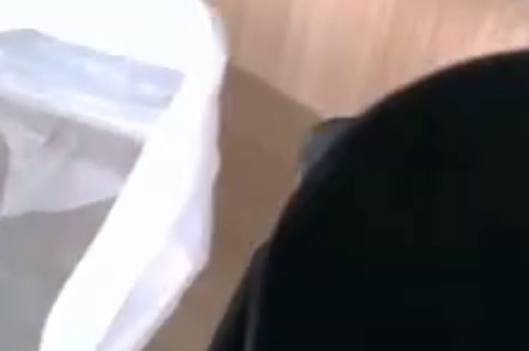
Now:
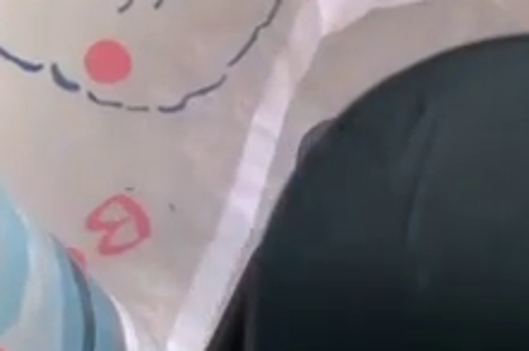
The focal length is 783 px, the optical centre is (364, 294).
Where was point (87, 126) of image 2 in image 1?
out of view
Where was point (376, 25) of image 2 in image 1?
[31, 219]
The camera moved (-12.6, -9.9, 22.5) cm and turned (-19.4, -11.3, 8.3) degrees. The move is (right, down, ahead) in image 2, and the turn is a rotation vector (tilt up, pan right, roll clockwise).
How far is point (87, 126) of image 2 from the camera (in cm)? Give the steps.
Same point in image 1: out of view, so can't triangulate
Depth by eye: about 21.7 cm
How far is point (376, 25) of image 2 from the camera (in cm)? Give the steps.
Same point in image 1: (31, 219)
Lens distortion: small
Without the rotation = (31, 219) rotated by (19.4, 11.3, -8.3) degrees = (156, -13)
Disparity in x = 156 - 376 = -220 px
Pixels from centre = 156 - 364 = -208 px
Depth = (focal length * move right - pixels from centre * move ahead) / disparity = (783 * (-12.6) - (-208) * 22.5) / (-220) = (-9865.8 - (-4680)) / (-220) = -5185.8 / (-220) = 23.6 cm
